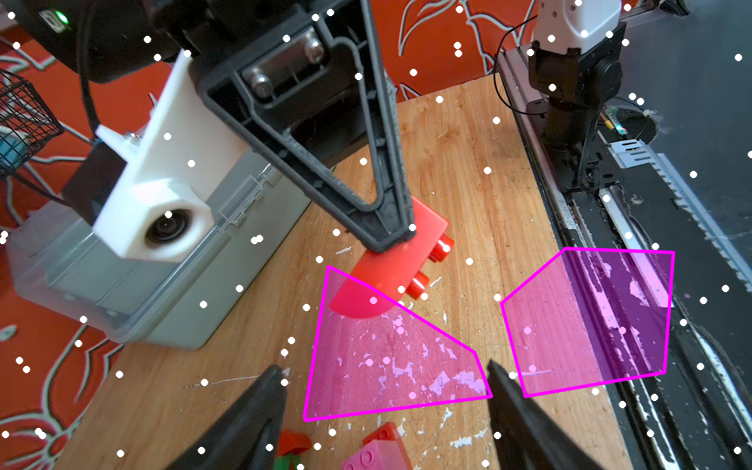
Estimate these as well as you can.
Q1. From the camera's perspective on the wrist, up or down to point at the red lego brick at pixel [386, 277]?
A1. Up

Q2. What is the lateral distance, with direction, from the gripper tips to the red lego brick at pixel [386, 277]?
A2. Right 0.1 inches

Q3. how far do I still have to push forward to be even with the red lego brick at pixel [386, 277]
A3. Around 0.6 inches

